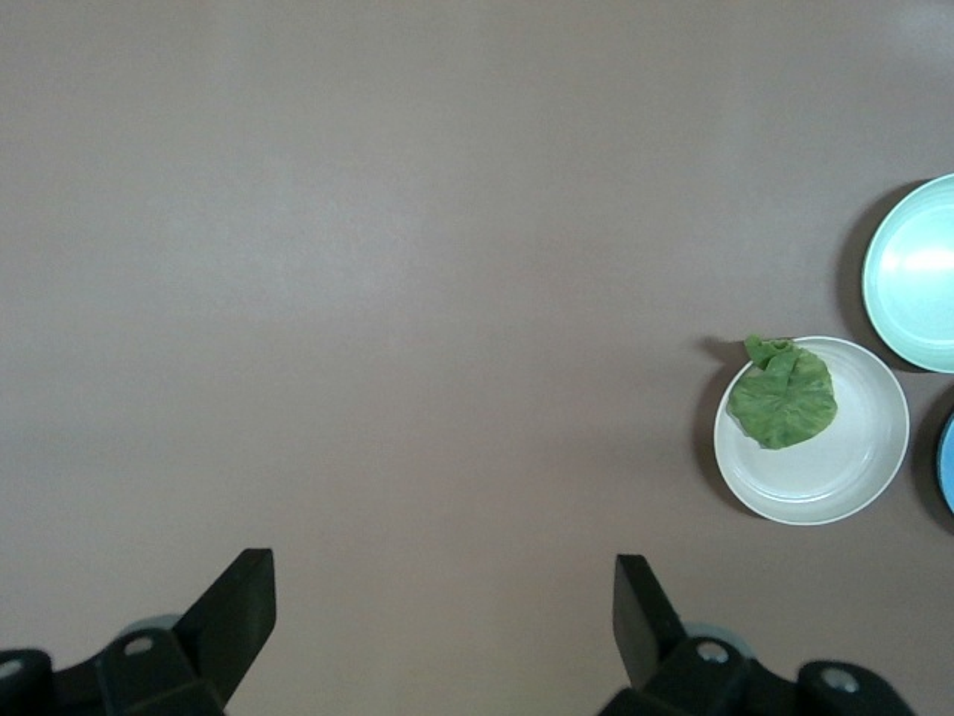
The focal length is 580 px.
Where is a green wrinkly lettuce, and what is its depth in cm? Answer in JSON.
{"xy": [783, 403], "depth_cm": 58.8}
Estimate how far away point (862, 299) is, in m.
0.592
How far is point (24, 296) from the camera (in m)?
0.618
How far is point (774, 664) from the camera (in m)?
0.641
